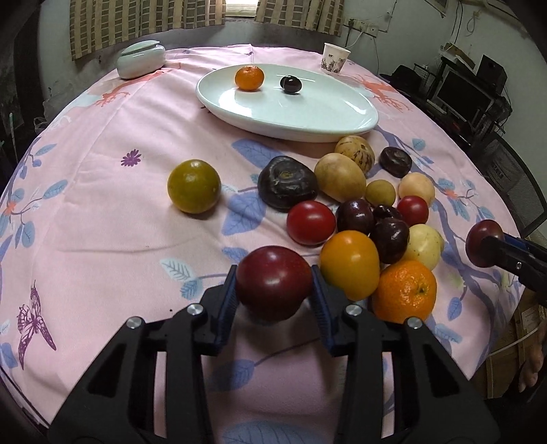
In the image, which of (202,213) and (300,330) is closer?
(300,330)

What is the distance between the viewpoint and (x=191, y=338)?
0.060 m

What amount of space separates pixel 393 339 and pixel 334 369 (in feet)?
0.140

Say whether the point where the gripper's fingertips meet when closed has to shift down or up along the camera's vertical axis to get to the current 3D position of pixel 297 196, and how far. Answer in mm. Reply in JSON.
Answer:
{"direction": "up", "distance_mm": 49}

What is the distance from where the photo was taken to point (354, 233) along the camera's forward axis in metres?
0.117

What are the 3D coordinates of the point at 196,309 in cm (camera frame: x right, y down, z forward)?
(-3.1, 3.8, 7.5)

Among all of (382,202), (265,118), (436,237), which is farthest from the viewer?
(265,118)

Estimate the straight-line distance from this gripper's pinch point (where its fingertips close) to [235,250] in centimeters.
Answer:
2.8

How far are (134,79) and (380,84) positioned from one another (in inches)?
25.60

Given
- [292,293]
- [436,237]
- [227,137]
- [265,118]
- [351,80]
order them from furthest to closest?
[351,80], [265,118], [227,137], [436,237], [292,293]

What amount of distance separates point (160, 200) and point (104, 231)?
2.18 inches

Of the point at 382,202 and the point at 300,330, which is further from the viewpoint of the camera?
the point at 382,202

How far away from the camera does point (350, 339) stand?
64mm

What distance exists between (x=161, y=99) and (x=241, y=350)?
0.348 m

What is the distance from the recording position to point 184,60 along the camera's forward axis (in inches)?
16.26

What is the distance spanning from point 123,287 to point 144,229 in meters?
0.047

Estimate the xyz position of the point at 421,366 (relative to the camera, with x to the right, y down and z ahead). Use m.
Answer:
(0.047, 0.048, 0.041)

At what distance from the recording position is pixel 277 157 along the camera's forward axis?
0.167 metres

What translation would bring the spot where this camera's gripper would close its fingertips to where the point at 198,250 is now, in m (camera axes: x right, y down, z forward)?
(-0.049, -0.013, 0.002)

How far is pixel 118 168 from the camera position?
0.550ft

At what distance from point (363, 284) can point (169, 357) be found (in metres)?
0.099

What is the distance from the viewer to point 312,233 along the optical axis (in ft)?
0.427

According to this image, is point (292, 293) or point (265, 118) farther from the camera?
point (265, 118)

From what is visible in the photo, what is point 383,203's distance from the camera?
16.6cm

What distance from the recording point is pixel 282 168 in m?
0.159

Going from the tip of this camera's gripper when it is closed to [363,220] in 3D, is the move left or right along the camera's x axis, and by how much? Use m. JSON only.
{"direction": "right", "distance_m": 0.061}

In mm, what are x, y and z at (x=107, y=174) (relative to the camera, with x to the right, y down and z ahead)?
(-169, -44, 162)
